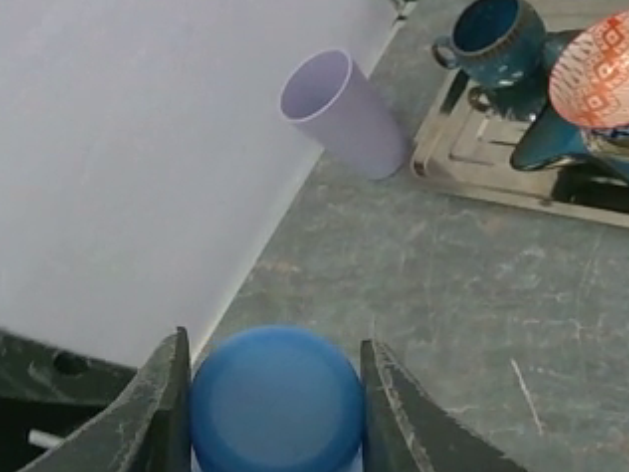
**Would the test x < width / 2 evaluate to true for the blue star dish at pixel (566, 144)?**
No.

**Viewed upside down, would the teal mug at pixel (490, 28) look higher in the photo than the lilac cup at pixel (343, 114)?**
No.

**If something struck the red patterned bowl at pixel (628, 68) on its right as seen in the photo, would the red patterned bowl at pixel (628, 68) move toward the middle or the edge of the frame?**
The middle.

